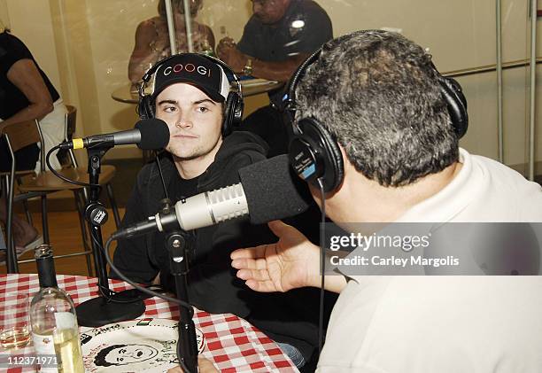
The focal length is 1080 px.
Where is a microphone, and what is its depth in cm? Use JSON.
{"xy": [236, 200], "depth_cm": 142.9}
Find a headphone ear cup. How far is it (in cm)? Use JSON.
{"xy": [316, 155], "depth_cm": 135.9}
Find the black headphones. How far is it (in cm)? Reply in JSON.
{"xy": [325, 147], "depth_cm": 134.9}
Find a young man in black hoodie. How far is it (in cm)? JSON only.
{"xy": [194, 175], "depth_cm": 235.4}
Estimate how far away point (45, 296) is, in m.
1.573
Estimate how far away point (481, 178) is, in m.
1.389
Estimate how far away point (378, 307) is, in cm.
129.8
